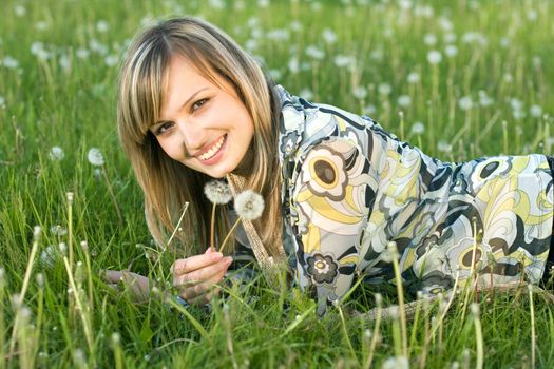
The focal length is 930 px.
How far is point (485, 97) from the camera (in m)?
3.920
